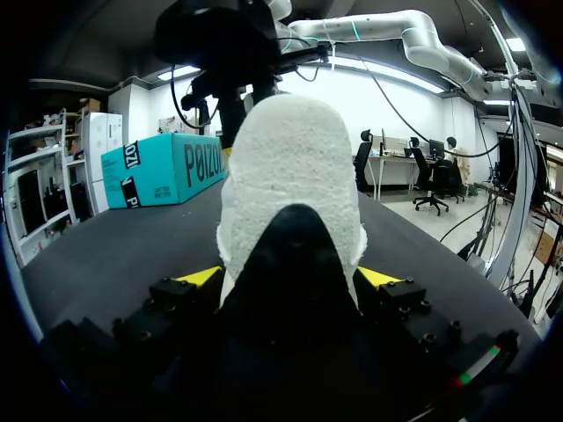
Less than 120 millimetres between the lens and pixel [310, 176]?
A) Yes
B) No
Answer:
A)
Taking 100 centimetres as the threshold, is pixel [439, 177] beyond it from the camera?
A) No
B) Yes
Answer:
B)
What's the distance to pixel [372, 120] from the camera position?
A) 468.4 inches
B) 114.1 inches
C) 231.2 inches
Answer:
B)
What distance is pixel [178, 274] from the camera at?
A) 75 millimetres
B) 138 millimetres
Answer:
B)
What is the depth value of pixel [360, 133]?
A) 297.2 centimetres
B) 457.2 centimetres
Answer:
A)
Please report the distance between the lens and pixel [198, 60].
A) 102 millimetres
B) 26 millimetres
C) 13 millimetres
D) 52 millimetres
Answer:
A)
